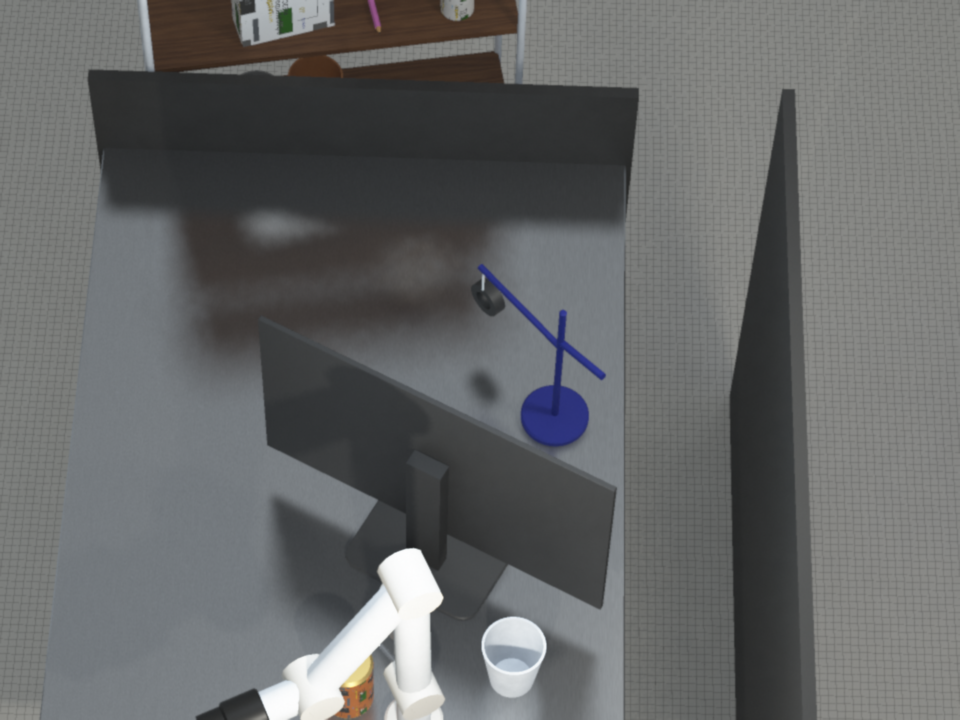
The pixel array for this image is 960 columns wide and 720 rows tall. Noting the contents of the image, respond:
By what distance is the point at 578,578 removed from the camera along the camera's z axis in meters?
4.401

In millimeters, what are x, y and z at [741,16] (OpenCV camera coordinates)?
(513, -674, 6055)

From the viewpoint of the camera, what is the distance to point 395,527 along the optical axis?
4587mm

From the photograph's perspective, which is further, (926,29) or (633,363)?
(926,29)

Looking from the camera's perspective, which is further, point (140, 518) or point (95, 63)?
point (95, 63)

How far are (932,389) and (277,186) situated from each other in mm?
1374

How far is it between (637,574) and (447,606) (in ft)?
3.055

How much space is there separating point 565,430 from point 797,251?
442mm

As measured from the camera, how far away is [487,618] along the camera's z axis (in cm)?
452.1

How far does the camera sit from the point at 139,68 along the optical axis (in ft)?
19.541

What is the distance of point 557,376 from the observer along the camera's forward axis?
180.86 inches

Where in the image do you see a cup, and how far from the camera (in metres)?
[513,655], 4.477 metres

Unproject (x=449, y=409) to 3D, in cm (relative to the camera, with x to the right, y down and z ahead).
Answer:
(-4.2, 6.8, 421.3)

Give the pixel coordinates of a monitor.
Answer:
(435, 478)

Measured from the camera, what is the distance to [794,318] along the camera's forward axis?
458.4 centimetres

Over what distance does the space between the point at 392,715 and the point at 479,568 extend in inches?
11.10

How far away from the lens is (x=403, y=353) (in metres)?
4.761

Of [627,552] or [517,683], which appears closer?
[517,683]

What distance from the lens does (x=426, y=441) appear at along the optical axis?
4312 millimetres
